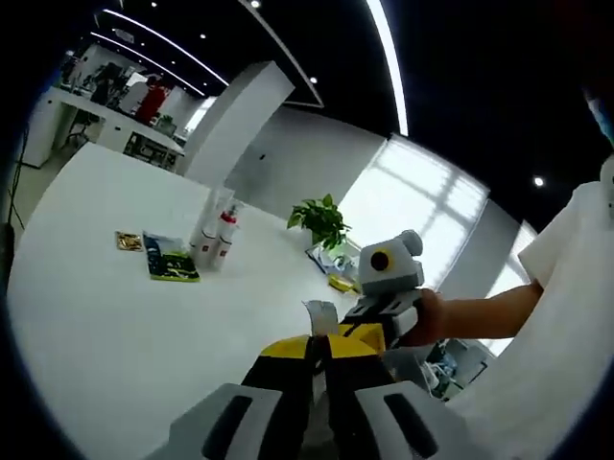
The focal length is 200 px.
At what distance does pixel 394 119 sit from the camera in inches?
100.70

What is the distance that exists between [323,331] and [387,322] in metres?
0.077

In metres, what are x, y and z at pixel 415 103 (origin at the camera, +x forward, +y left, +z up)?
(1.923, -1.281, 1.792)

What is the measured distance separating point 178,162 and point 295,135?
6.538ft

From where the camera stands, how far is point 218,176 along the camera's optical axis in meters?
2.620

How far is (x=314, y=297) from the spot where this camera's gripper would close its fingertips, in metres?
0.590

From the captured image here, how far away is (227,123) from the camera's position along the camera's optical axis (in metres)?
2.204

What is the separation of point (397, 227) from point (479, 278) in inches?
53.44

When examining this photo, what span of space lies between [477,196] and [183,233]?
3.141 meters

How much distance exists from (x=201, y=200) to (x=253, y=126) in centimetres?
229.4

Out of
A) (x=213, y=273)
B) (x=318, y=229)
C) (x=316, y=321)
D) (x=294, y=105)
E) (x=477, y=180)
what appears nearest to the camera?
(x=316, y=321)

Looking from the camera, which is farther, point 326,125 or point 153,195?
point 326,125

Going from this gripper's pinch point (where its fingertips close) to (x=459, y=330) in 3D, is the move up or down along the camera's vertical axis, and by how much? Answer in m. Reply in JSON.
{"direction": "down", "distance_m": 0.083}

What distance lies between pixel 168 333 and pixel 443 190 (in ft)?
9.806

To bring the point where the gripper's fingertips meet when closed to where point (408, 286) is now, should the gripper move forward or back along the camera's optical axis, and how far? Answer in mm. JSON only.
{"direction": "forward", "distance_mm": 91}

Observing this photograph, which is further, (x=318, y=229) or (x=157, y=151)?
(x=157, y=151)

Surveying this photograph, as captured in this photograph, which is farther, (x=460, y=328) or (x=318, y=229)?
(x=318, y=229)

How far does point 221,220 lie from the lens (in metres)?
0.431

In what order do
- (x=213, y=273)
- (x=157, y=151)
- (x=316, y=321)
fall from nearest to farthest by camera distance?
(x=316, y=321), (x=213, y=273), (x=157, y=151)

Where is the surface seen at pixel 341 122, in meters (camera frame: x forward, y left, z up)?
(2.928, -0.410, 2.009)

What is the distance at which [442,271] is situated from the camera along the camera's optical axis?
2.218 metres

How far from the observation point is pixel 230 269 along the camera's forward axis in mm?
503

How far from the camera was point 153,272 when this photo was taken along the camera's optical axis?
0.926 feet

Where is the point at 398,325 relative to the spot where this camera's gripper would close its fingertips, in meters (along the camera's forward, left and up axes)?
(0.033, -0.075, -0.022)

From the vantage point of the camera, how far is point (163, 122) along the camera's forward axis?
8.168ft

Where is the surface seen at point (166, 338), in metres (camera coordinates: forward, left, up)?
(0.203, 0.211, -0.135)

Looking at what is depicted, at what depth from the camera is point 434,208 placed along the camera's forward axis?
2.342 m
